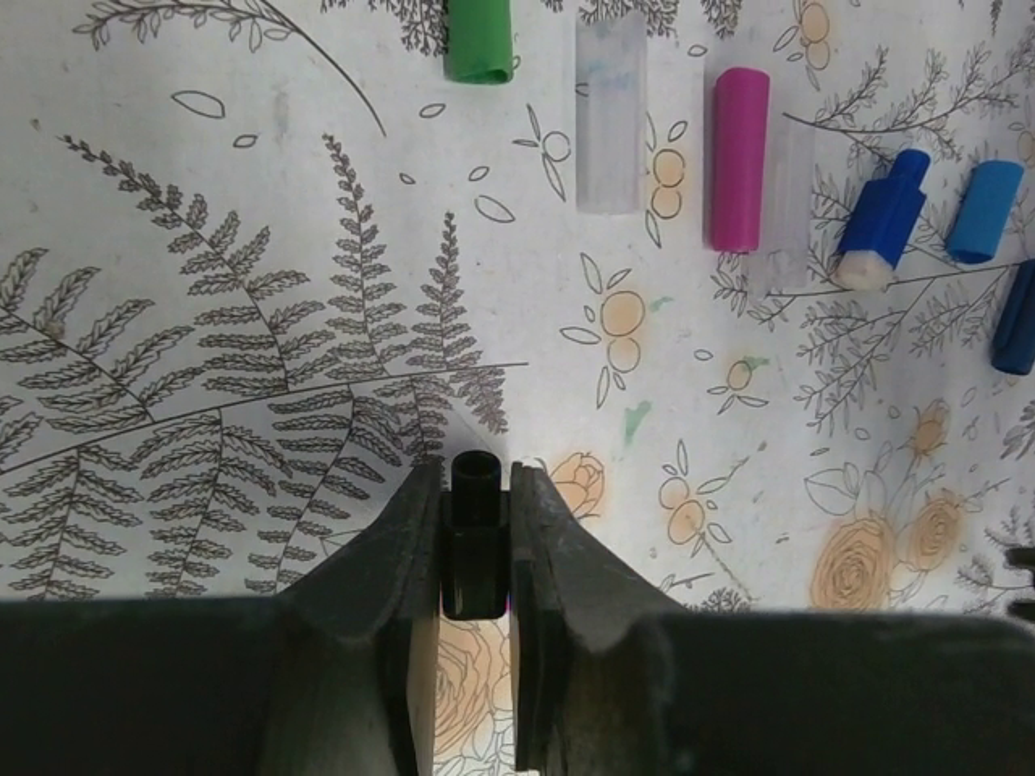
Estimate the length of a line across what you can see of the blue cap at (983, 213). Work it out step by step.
Actual span: about 3.3 cm
Edge pixels: (965, 262), (1003, 162)
Apparent span = sqrt((1003 - 965)^2 + (262 - 162)^2) = 107 px
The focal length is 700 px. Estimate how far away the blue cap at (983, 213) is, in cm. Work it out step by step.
Distance from the camera = focal length * actual span / apparent span = 700 * 3.3 / 107 = 21.6 cm
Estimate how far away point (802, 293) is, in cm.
19.3
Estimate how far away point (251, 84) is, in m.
0.124
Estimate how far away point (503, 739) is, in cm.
17.1
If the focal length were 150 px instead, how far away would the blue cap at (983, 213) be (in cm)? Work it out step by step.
Distance from the camera = focal length * actual span / apparent span = 150 * 3.3 / 107 = 4.6 cm
